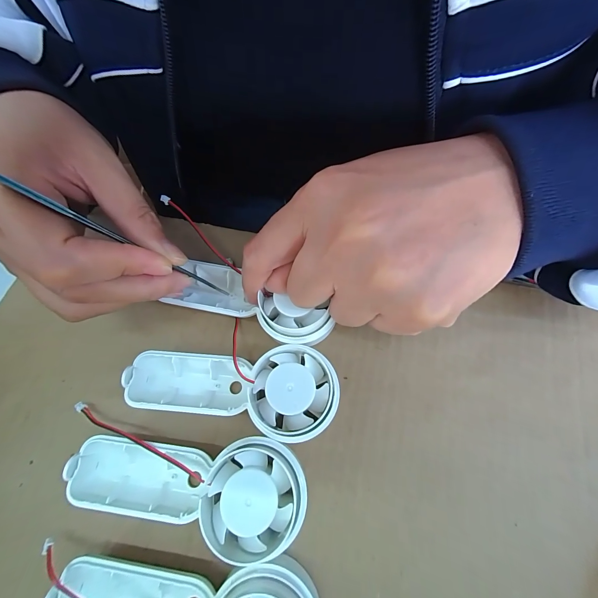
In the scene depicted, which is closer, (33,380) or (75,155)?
(75,155)

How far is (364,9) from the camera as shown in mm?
122

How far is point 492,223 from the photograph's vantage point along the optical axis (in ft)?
0.342

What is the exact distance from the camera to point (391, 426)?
153mm

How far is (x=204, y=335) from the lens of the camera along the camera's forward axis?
180mm

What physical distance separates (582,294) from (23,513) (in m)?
0.290

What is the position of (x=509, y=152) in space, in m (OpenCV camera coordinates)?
(0.077, -0.053, 0.106)

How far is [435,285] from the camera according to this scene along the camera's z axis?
0.340ft

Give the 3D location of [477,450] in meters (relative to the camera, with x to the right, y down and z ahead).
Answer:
(0.091, 0.077, 0.147)

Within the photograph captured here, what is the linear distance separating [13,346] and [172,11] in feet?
0.663

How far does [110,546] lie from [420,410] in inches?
6.59

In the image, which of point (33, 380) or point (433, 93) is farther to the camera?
point (33, 380)

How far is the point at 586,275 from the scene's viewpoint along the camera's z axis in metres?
0.126

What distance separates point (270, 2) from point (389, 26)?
0.179ft

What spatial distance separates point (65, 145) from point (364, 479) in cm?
21.1

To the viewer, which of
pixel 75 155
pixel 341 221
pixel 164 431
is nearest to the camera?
pixel 341 221

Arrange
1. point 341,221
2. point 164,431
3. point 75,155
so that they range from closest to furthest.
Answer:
point 341,221
point 75,155
point 164,431

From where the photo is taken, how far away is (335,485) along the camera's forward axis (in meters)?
0.145

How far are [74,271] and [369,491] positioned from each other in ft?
0.536

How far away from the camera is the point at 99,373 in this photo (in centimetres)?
17.3

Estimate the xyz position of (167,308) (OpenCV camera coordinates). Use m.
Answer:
(-0.085, 0.006, 0.187)

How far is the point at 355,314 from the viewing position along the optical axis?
5.22 inches

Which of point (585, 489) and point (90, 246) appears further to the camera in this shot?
point (585, 489)
